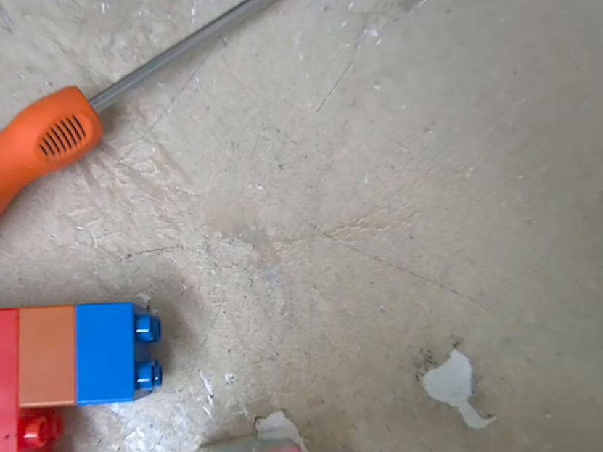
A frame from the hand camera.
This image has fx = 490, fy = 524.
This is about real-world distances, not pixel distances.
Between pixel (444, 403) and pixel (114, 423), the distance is 0.131m.
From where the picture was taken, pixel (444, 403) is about 0.196m away.
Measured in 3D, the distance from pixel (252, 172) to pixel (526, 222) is 0.116m.
